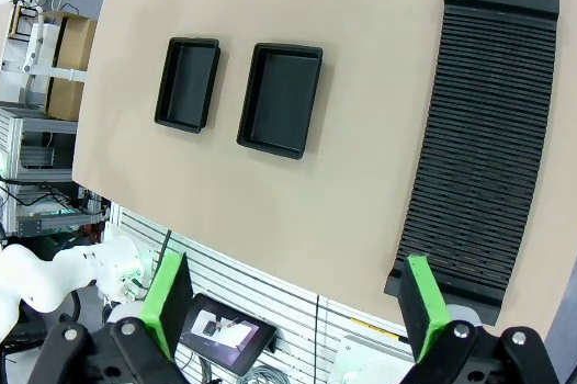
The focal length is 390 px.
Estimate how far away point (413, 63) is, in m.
0.585
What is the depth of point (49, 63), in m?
2.093
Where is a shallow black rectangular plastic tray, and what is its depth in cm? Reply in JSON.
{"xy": [283, 78], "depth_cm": 69.5}
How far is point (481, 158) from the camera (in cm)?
51.4
